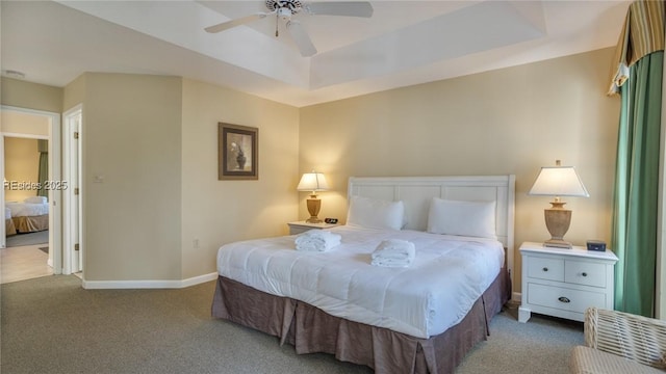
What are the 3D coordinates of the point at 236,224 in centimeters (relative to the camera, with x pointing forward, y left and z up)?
(464, 136, -54)

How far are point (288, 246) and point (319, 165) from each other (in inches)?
101

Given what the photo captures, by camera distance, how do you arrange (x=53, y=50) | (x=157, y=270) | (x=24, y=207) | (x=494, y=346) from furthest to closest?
(x=24, y=207)
(x=157, y=270)
(x=53, y=50)
(x=494, y=346)

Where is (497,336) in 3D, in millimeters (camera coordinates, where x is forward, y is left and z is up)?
(2715, -1366, -1237)

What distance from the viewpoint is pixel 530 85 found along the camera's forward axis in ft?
11.4

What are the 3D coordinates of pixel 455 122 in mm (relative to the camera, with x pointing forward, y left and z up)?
(3967, -1480, 787)

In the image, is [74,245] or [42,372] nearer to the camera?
[42,372]

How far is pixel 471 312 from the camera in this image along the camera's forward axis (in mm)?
2314

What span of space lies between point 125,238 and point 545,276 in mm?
4536

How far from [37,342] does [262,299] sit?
5.89 feet

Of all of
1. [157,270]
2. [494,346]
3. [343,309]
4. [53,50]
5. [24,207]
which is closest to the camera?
[343,309]

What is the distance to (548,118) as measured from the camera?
3381 mm

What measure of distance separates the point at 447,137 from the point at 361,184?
1310 millimetres

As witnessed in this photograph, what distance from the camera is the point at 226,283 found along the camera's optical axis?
9.61 ft

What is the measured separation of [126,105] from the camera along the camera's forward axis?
13.0 feet

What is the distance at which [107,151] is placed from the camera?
3.92 m

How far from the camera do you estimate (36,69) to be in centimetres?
380

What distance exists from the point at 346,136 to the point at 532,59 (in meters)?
2.50

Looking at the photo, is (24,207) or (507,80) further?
(24,207)

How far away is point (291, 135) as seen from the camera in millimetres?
5461

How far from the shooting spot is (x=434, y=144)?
4.12 meters

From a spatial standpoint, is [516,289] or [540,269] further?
[516,289]

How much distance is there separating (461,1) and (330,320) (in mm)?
3052
